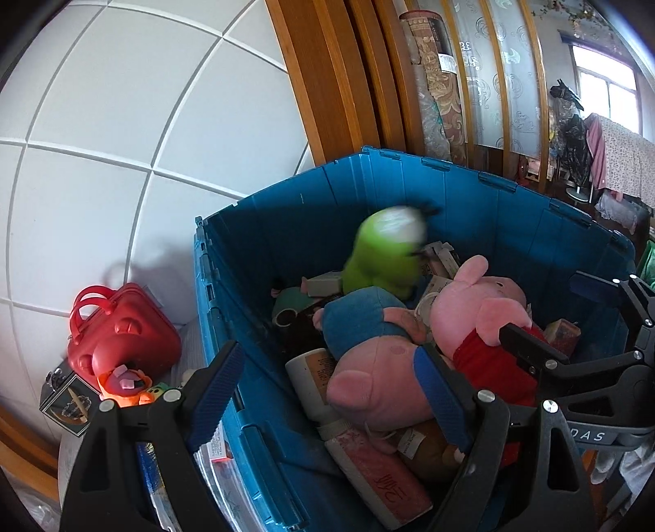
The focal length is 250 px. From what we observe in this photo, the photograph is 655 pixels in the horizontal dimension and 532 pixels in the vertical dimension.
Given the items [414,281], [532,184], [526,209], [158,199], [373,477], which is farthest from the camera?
[532,184]

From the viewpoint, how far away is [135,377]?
38.4 cm

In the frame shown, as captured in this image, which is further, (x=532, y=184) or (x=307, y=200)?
(x=532, y=184)

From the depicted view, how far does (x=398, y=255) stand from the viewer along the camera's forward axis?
362mm

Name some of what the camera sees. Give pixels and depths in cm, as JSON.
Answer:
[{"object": "blue plastic crate", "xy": [511, 228], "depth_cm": 27.7}, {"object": "white cylinder", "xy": [306, 376], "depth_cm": 24.6}, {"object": "boxes", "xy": [380, 479], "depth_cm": 15.9}, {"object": "blue bin", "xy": [409, 196], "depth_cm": 44.3}]

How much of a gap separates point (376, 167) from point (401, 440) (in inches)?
19.28

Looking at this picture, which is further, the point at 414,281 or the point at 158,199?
the point at 158,199

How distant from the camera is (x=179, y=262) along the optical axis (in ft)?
1.962

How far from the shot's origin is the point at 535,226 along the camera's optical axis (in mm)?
240

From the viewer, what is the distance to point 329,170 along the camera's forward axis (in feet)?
1.648

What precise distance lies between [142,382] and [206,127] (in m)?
0.618

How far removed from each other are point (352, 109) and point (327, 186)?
0.304 meters

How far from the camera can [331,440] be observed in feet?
0.648

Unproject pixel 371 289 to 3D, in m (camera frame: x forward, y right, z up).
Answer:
(0.290, 0.052, -0.014)

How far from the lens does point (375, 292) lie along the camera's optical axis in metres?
0.281

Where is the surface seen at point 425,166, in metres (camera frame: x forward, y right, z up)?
(0.374, 0.168, 0.186)

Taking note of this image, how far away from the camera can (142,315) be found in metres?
0.440

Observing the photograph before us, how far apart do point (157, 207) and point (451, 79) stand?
1.185 m
